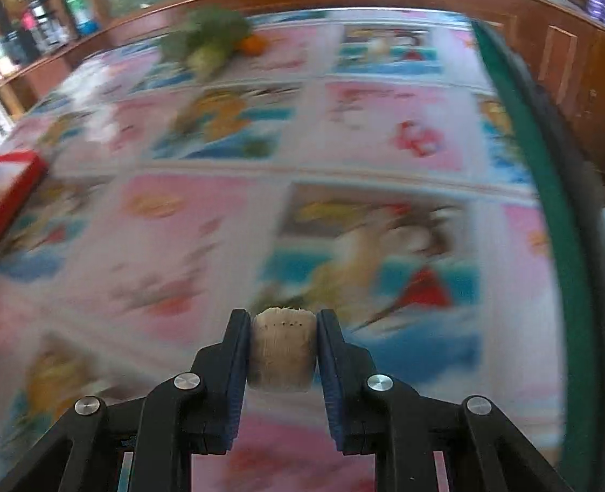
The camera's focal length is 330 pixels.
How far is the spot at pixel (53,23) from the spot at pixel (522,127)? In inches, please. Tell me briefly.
That's roughly 79.8 inches.
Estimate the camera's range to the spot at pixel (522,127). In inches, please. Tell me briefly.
It's 9.1 inches away.
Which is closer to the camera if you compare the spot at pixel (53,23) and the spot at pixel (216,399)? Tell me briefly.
It's the spot at pixel (216,399).
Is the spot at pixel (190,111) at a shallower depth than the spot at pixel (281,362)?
No
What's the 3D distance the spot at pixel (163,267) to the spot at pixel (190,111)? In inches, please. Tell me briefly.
~7.4 inches
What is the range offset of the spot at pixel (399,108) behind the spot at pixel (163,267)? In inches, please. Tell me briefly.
My estimate is 2.5 inches.
